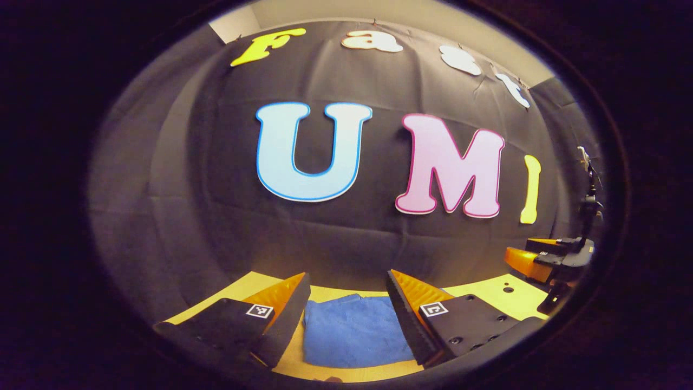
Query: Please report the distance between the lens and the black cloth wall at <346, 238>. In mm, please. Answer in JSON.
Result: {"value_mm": 451}
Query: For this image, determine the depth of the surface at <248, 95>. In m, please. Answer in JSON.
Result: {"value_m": 0.395}
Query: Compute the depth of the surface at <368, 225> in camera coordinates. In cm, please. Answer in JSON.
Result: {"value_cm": 43.7}
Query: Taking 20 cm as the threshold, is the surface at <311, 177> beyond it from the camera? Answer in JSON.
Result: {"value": true}
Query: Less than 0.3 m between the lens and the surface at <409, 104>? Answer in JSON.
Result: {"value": false}
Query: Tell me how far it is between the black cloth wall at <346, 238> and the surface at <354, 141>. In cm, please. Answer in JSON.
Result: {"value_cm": 28.4}
